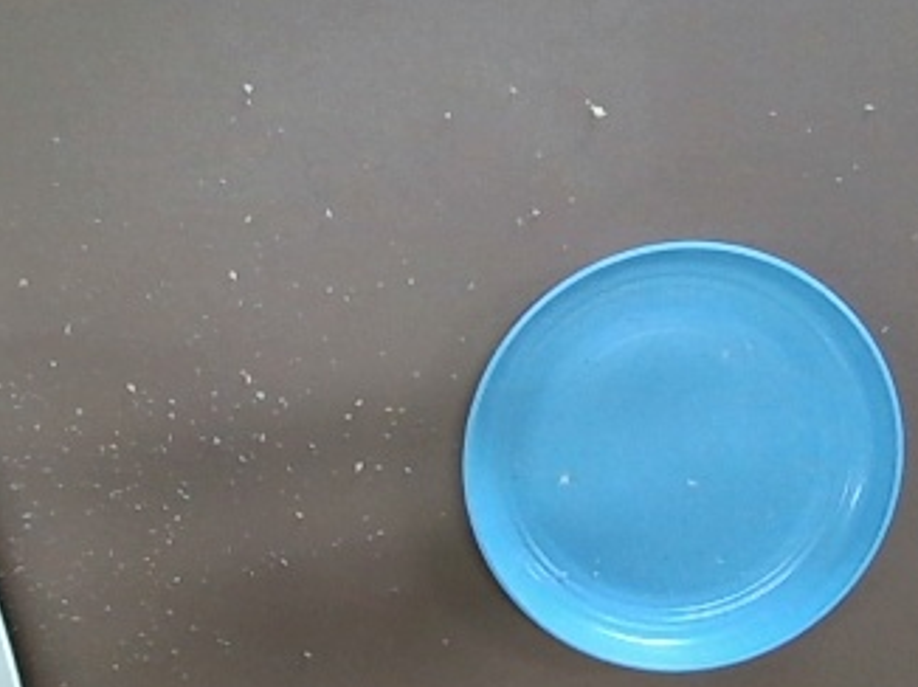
Is the blue plate at <685, 437> narrow enough to fit between gripper fingers that open to 0.4 m?
A. No B. Yes
Answer: B
To be centred horizontally in the shot, must the blue plate at <685, 437> move to the right or to the left?
A. left B. right
Answer: A
